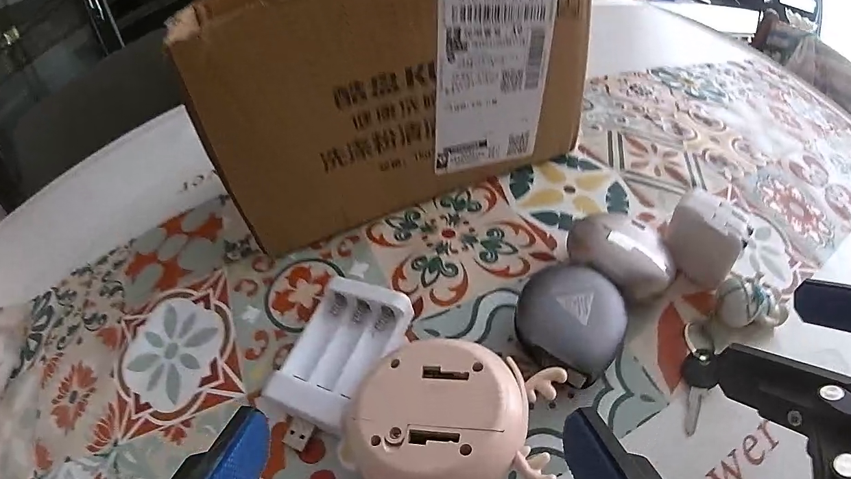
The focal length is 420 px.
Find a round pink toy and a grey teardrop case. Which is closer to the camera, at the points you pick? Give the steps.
Round pink toy: at (437, 422), depth ≈ 14.7 cm
Grey teardrop case: at (570, 313), depth ≈ 17.6 cm
Depths: 14.7 < 17.6
Answer: round pink toy
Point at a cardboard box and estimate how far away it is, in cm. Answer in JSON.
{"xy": [307, 69], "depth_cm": 17.2}
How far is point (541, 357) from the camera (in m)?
0.178
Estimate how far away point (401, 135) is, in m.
0.221
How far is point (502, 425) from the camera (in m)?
0.142
